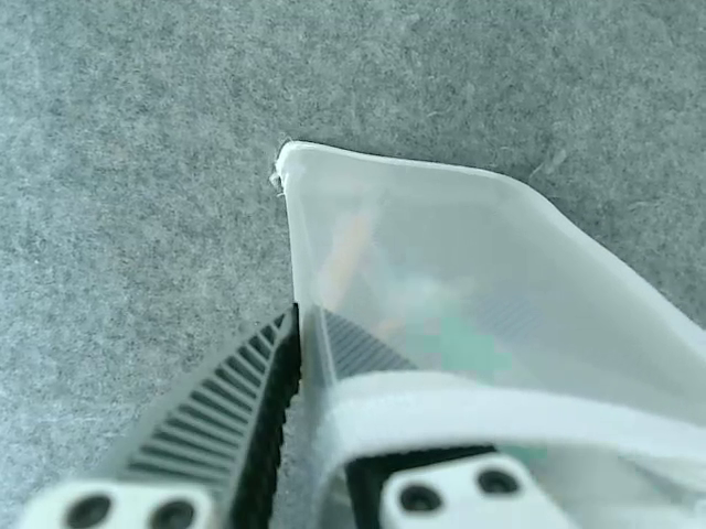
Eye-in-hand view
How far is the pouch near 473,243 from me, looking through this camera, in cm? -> Approx. 27.3 cm.
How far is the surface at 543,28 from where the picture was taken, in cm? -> Approx. 27.5 cm.
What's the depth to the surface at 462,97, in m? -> Approx. 0.272 m.
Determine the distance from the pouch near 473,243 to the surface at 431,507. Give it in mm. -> Approx. 213 mm.
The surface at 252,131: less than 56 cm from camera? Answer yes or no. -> Yes.
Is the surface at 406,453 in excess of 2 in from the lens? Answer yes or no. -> Yes.
